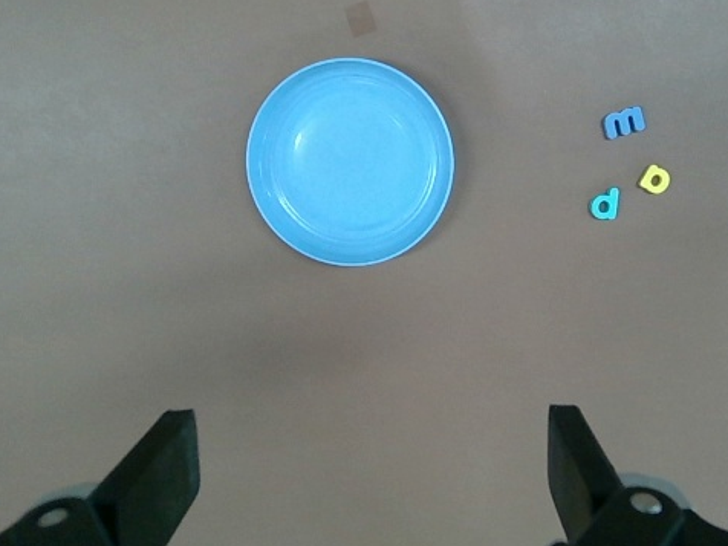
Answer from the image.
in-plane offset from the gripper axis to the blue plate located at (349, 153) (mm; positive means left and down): [+52, -66]
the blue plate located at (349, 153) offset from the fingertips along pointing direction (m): 0.42
